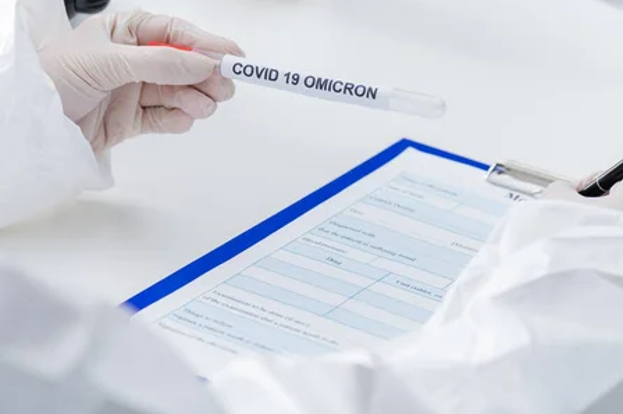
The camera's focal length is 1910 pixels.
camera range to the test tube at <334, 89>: 0.964 metres
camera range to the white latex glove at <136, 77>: 0.984 metres
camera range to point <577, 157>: 1.083 metres
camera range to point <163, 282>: 0.934 metres
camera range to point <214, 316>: 0.909 metres
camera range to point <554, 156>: 1.084 metres
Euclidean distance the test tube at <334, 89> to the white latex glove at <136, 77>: 0.103 metres
